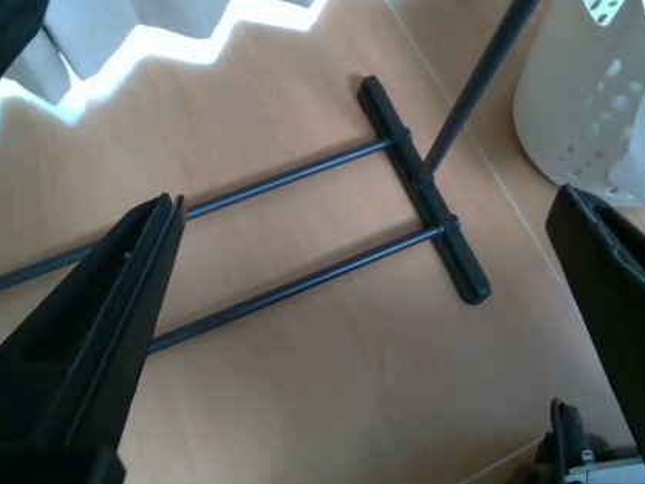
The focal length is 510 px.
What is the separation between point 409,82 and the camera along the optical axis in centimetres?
88.2

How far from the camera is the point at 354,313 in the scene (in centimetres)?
74.2

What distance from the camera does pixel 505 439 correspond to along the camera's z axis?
696 millimetres

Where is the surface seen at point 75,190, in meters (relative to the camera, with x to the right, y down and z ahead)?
(-0.379, -0.079, 0.778)

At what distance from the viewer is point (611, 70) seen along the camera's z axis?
57.5 centimetres

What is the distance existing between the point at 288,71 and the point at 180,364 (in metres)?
0.512

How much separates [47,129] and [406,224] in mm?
592

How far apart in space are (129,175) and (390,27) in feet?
1.746

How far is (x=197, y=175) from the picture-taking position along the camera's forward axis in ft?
2.623

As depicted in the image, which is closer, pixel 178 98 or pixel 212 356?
pixel 212 356

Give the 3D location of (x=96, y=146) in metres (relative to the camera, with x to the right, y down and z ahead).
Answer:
(-0.359, -0.153, 0.806)

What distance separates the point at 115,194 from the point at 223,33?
347 millimetres

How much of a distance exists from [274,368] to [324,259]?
17.5 cm

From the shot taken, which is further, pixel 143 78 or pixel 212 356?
pixel 143 78

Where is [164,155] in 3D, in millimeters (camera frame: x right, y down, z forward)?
(-251, -138, 808)

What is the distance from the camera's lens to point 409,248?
76.7cm

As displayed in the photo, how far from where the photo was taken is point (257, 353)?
714 mm

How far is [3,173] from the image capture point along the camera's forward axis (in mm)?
781

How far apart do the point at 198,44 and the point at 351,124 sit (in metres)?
0.305

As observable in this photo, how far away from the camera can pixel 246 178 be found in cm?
80.2
